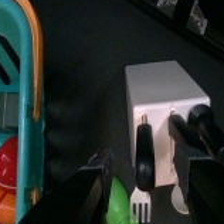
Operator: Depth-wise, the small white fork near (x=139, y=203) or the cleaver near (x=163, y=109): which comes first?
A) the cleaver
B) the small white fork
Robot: A) the cleaver
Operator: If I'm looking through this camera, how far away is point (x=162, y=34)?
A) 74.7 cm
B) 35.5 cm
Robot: B) 35.5 cm
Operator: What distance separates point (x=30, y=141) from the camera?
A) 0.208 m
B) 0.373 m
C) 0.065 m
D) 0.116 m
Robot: A) 0.208 m
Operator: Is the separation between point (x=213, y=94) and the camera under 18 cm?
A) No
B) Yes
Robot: A) No
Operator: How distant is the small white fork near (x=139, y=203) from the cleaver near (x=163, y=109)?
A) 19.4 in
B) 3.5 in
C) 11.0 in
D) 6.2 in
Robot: B) 3.5 in
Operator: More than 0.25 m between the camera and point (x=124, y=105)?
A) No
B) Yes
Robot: B) Yes
